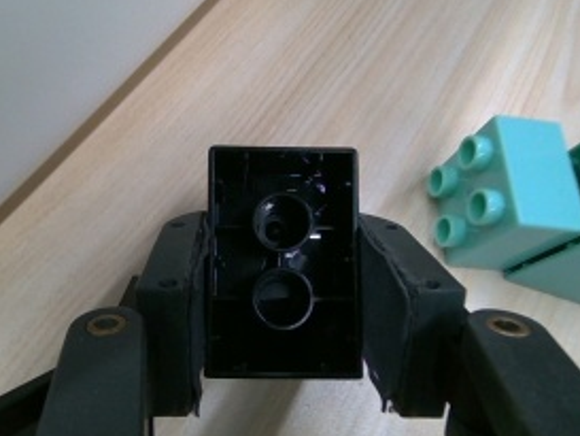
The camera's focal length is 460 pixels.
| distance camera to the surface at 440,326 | 6.9 cm |
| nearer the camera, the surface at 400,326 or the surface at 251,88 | the surface at 400,326 |
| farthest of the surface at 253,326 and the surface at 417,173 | the surface at 417,173 |
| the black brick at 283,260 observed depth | 8.9 cm |
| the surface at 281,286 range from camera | 8.7 cm |
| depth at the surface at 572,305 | 14.7 cm |
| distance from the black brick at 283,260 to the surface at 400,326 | 2.6 cm |
